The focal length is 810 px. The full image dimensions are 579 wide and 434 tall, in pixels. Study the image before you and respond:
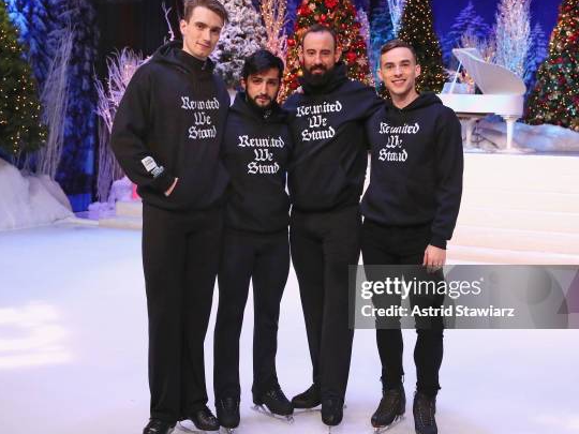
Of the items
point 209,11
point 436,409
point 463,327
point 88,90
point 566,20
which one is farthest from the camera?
point 566,20

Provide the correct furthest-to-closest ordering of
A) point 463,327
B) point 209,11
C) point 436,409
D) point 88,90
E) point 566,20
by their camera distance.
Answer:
point 566,20 > point 88,90 > point 463,327 > point 436,409 > point 209,11

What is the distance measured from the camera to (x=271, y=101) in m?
2.86

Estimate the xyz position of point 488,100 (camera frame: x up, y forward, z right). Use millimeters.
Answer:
(1416, 9841, 2409)

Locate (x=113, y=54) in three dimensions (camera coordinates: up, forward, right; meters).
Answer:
(2.07, 10.32, -2.24)

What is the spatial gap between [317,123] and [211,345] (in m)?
1.56

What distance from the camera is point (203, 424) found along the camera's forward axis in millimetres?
2820

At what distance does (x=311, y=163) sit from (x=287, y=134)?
0.14 m

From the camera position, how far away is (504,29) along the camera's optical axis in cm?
1264

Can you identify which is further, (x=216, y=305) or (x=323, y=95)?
(x=216, y=305)

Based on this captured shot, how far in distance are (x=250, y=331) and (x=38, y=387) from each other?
4.21 feet

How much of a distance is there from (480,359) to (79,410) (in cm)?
188

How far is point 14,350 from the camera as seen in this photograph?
3904 millimetres

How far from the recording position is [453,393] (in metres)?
3.37

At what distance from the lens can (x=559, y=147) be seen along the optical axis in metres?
12.2

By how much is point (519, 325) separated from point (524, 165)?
3673 millimetres

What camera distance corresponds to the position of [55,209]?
875 centimetres

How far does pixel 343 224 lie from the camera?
2852 mm

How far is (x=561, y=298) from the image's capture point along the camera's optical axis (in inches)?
204

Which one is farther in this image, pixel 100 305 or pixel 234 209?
pixel 100 305

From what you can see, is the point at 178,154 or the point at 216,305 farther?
the point at 216,305

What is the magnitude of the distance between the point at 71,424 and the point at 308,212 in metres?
1.15

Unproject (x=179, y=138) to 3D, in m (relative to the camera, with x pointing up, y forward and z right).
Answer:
(0.26, 2.66, -0.36)
